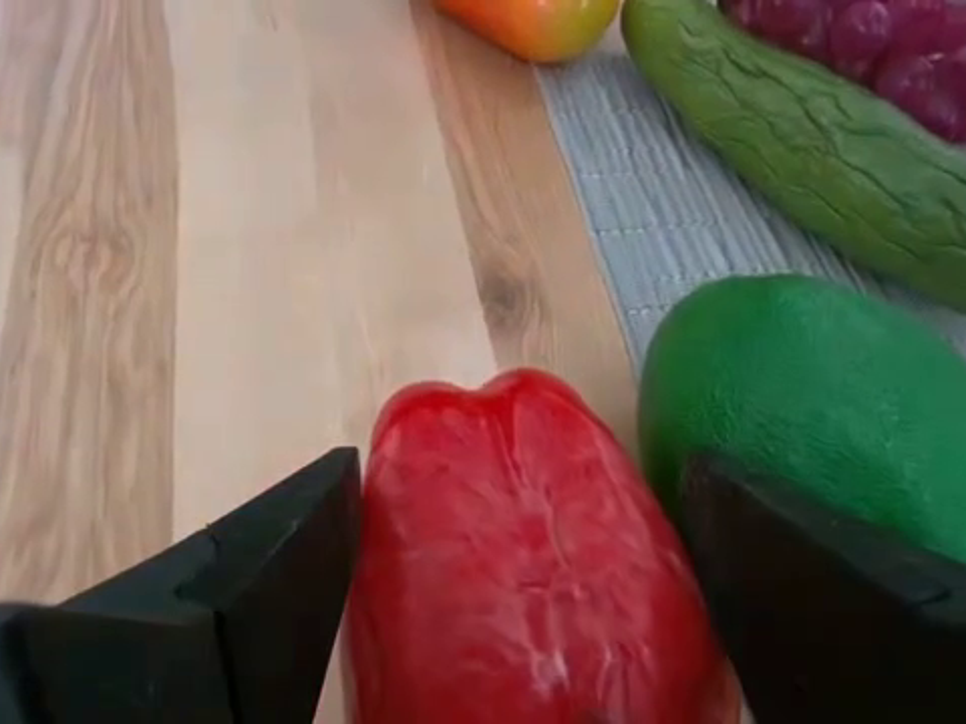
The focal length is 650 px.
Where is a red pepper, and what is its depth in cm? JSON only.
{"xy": [526, 554], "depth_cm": 9.6}
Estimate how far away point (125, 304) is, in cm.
17.3
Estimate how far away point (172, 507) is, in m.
0.151
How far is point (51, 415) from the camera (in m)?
0.158
